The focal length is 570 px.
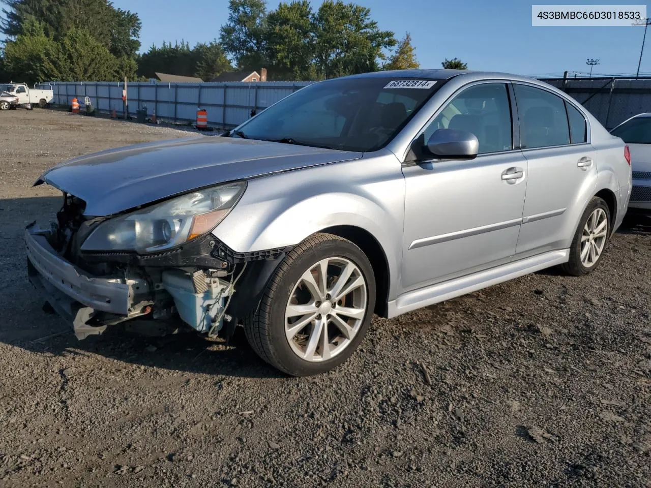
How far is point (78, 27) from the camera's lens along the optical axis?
71688 mm

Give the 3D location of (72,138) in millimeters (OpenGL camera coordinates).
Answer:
(-8153, 3424, -18250)

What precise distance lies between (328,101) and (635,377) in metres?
2.60

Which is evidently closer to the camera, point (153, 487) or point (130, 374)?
point (153, 487)

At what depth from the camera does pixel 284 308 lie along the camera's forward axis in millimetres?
2762

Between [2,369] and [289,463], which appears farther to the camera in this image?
[2,369]

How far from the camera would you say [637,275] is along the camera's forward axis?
17.1 feet

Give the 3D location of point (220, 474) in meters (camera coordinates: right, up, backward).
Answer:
(-0.41, -0.91, -2.22)

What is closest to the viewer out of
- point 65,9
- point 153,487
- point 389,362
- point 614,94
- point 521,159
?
point 153,487

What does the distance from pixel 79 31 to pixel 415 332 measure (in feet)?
207

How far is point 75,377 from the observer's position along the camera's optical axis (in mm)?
2906

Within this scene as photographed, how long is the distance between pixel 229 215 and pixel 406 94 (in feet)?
5.50

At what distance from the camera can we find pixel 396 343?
3471mm

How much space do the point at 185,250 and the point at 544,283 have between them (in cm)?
339

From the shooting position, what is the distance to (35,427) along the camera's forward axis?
2.48 metres

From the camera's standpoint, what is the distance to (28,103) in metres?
38.5

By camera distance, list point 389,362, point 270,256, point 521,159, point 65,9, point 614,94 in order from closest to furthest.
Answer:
point 270,256, point 389,362, point 521,159, point 614,94, point 65,9

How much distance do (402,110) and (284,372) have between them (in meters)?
1.77

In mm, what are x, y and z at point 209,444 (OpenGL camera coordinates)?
(-495, -858, -2416)

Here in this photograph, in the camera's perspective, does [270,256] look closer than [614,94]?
Yes

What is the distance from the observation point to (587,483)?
2238 mm

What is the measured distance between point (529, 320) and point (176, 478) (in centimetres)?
271

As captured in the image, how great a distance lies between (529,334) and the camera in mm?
3734
